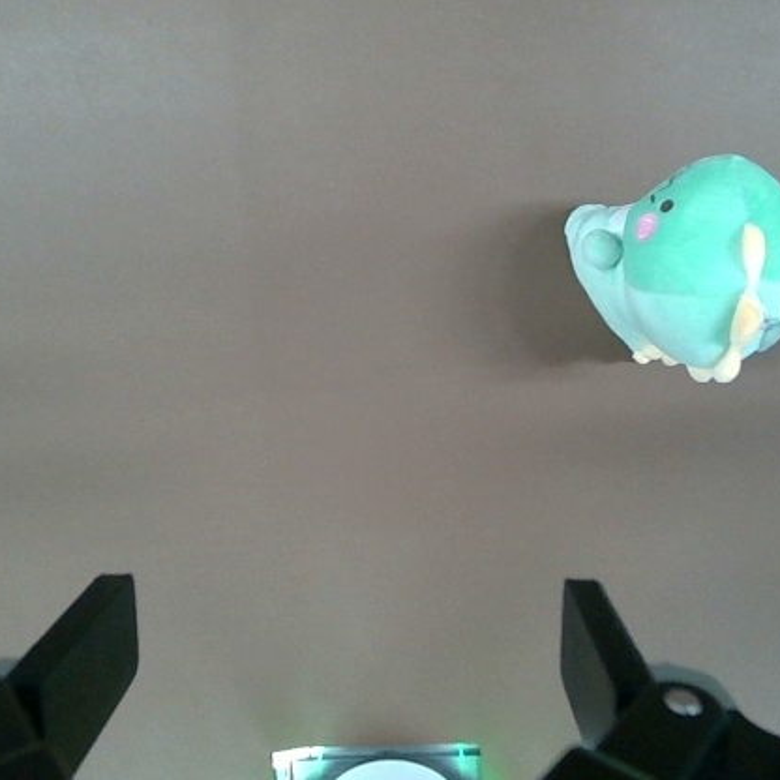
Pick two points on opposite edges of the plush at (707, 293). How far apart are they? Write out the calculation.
True size ≈ 12.0 cm
Edges: (664, 182), (738, 372)
Apparent size = √((738 − 664)² + (372 − 182)²) = 204 px
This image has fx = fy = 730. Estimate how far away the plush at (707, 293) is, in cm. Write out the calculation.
Distance = focal length × true size ÷ apparent size = 730 × 12.0 ÷ 204 = 42.9 cm
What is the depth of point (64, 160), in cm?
55.9
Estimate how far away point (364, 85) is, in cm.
54.8
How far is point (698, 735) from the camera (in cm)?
9.7
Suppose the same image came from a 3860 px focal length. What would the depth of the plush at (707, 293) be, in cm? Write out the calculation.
Distance = focal length × true size ÷ apparent size = 3860 × 12.0 ÷ 204 = 227.1 cm
